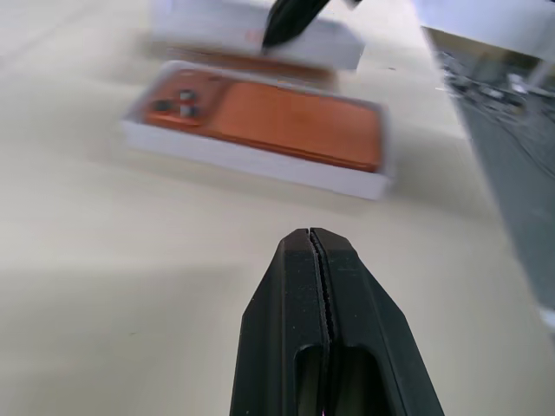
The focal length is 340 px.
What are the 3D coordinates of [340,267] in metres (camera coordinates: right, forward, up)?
(0.013, 0.071, -0.012)

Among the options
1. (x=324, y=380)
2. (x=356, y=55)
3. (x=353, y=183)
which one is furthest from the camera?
(x=356, y=55)

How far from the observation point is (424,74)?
1.243 feet

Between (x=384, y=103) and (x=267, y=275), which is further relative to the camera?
(x=384, y=103)

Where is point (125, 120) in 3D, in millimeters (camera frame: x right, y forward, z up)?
(-96, 216, 56)

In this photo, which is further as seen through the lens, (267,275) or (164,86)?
(164,86)

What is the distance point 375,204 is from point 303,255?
158 mm

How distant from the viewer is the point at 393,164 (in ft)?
0.834

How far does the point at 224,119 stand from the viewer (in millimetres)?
229

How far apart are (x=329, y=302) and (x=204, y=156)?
0.586 feet

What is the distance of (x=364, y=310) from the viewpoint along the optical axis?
0.062 meters

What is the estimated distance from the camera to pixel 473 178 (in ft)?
0.848

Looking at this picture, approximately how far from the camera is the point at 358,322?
0.060 meters

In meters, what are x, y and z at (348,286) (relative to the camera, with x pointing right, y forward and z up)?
(0.014, 0.067, -0.015)

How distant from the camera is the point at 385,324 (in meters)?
0.062

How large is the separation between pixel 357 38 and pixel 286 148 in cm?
15.3

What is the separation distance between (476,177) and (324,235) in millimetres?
226

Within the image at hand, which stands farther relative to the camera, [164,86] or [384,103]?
[384,103]

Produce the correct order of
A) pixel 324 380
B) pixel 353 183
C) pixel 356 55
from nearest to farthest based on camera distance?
pixel 324 380 < pixel 353 183 < pixel 356 55

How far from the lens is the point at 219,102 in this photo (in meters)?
0.241

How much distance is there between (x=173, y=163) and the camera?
8.66 inches

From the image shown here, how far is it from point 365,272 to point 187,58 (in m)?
0.297

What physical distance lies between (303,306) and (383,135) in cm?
20.8
